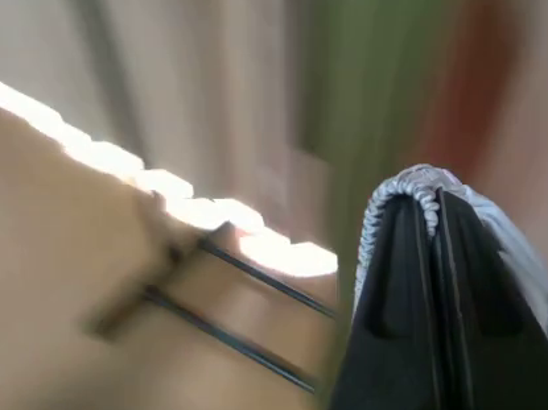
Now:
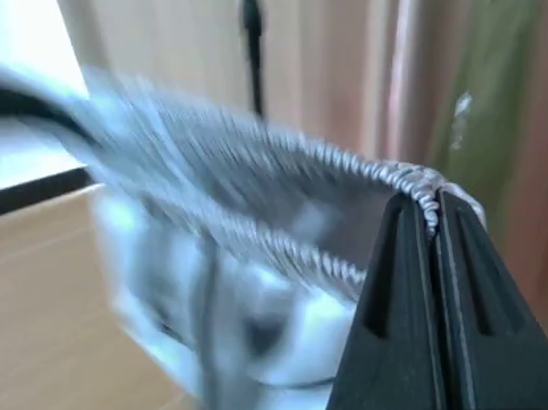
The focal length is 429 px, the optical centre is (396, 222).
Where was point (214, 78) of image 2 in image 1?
out of view
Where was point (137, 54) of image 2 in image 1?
out of view
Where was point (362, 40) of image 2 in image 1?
out of view
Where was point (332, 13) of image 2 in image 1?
out of view
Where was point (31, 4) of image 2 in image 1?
out of view
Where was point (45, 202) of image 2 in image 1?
out of view
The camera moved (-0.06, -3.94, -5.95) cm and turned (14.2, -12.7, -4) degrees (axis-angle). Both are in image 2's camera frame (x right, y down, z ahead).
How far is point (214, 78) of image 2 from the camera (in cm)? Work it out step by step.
Match in image 1: out of view, so can't triangulate
Depth: about 86.1 cm
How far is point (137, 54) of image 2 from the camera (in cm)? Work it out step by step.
Match in image 1: out of view, so can't triangulate
Depth: about 93.4 cm
